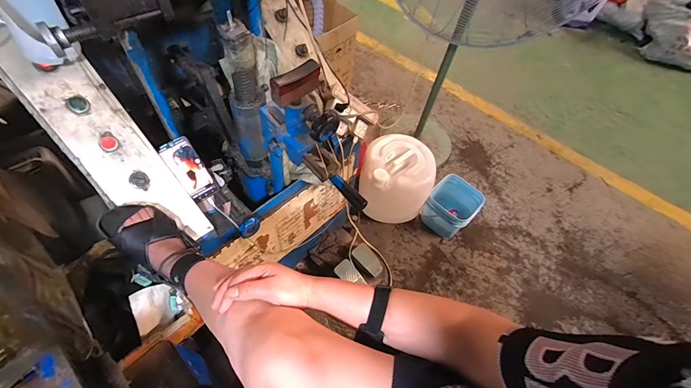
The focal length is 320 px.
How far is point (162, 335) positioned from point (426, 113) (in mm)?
1380

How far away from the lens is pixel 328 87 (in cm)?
89.5

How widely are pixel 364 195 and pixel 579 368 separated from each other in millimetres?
1161

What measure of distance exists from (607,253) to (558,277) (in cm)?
33.6

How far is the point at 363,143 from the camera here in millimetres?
1583

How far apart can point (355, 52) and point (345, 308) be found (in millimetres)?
2334

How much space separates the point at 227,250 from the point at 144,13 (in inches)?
21.72

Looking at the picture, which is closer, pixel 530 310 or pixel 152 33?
pixel 152 33

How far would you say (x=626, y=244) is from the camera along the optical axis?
160.7 cm

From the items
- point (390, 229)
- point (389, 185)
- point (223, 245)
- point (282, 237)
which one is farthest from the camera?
point (390, 229)

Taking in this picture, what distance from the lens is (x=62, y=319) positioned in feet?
1.812

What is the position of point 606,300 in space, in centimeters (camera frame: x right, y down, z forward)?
(116.8, 47.5, 143.7)

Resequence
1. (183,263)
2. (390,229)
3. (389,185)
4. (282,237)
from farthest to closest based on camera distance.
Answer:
1. (390,229)
2. (389,185)
3. (282,237)
4. (183,263)

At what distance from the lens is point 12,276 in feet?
1.695

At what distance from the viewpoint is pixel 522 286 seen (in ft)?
4.740

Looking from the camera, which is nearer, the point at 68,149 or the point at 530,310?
the point at 68,149

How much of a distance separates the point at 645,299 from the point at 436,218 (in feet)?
3.339

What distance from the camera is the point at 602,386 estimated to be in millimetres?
242

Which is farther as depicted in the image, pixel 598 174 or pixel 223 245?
pixel 598 174

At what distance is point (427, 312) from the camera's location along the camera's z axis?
40.5cm

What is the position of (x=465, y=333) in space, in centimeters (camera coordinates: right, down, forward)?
(14.3, 16.7, 38.4)

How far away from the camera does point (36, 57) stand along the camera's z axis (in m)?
0.595

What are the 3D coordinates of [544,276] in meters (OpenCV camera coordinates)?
(0.912, 0.377, 1.471)
